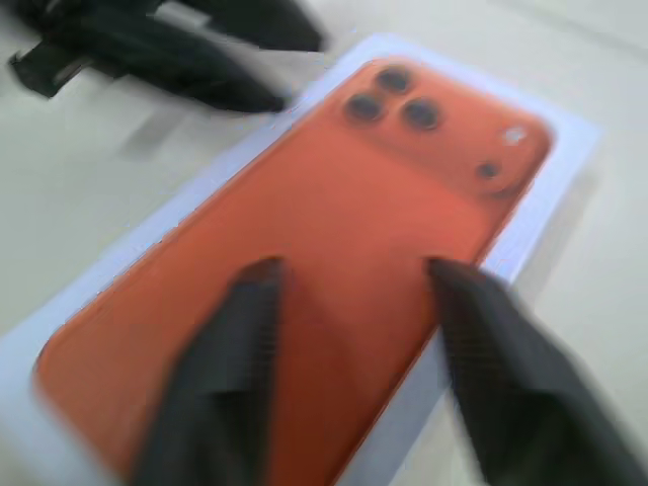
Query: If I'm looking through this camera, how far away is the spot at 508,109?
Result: 15.2 centimeters
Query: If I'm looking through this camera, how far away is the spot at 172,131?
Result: 17.2 centimeters
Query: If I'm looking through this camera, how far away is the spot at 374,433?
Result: 9.0 centimeters
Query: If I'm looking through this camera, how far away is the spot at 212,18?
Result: 15.7 centimeters
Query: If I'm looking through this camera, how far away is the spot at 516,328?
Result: 6.7 centimeters
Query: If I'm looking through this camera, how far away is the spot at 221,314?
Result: 7.1 centimeters
